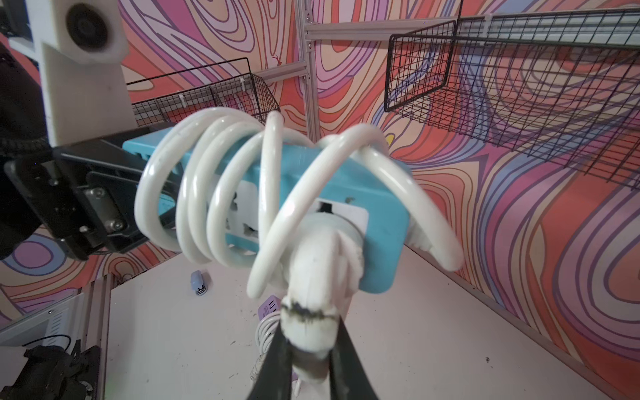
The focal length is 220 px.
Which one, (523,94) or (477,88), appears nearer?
(523,94)

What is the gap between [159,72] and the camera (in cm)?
50.4

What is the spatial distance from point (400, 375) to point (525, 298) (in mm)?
307

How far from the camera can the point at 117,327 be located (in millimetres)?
515

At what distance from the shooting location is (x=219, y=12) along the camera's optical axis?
518mm

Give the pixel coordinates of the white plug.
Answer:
(322, 263)

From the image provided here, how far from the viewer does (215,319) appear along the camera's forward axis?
50.5 cm

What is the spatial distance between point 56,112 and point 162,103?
1.486ft

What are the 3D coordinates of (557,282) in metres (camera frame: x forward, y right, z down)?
(0.405, 0.449, 0.139)

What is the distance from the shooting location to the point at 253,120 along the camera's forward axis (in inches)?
4.32

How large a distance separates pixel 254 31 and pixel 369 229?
2.169ft

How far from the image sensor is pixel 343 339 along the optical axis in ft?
0.233

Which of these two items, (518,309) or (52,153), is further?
(518,309)

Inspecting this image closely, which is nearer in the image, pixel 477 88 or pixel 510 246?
pixel 477 88

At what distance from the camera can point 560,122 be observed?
326mm

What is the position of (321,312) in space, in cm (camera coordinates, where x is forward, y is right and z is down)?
(6.6, 0.4, 3.1)

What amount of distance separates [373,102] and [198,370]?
68.5 centimetres

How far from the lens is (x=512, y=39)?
0.949 feet
